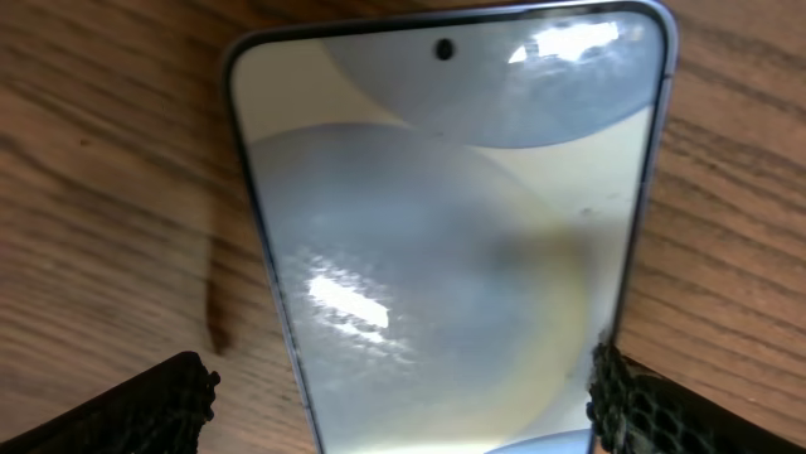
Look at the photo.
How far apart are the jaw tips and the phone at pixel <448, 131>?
0.056 metres.
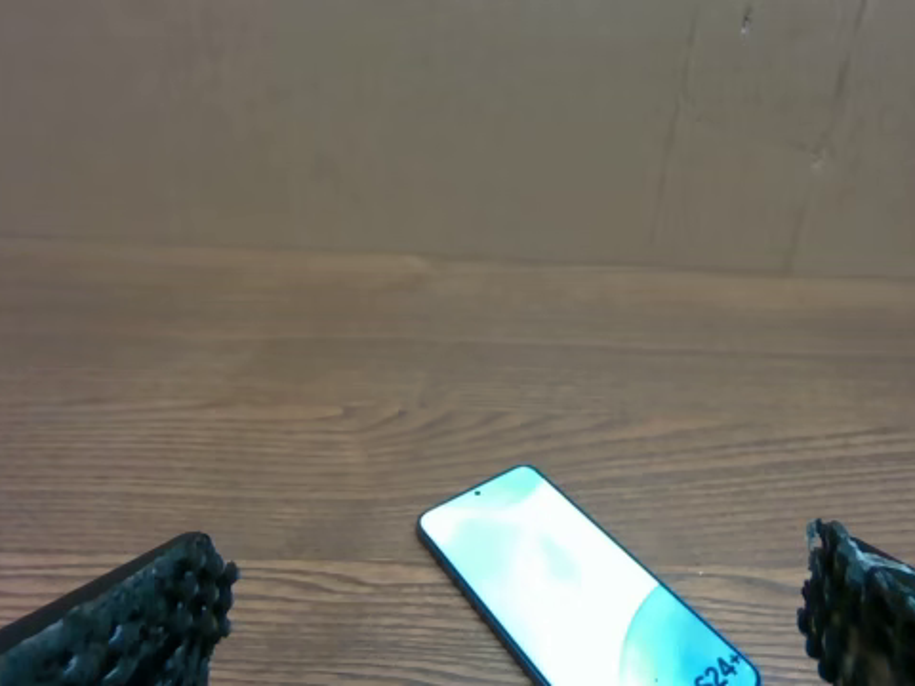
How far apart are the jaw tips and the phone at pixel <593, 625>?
0.193 metres.
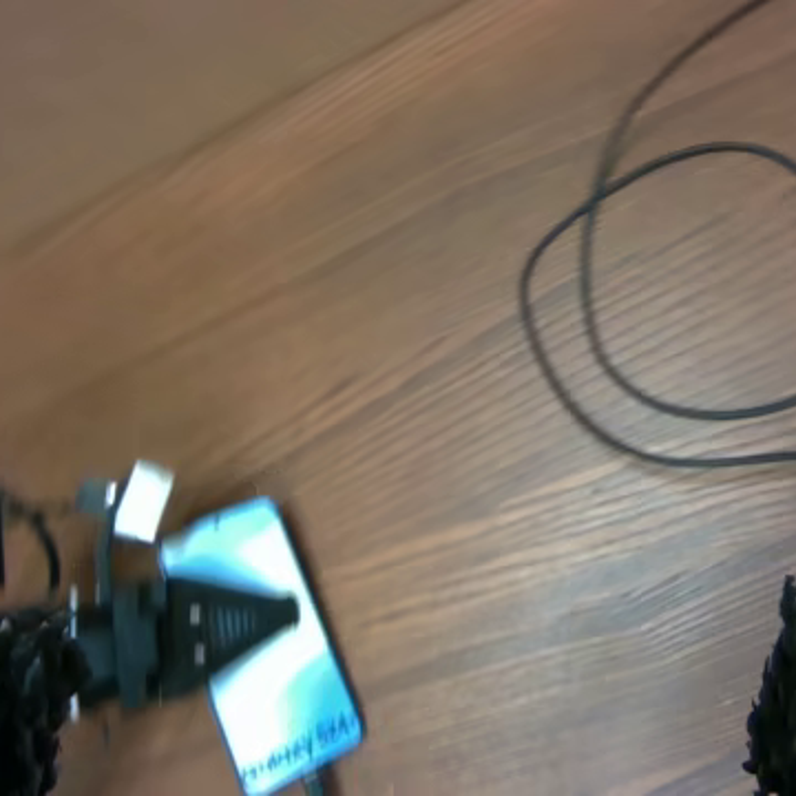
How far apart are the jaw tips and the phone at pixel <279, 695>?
0.377 metres.
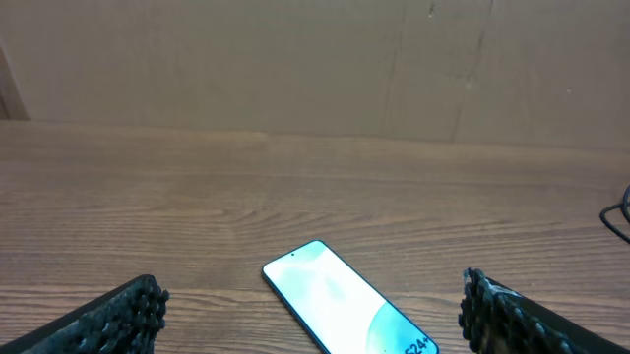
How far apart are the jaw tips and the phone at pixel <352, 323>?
0.193 metres.
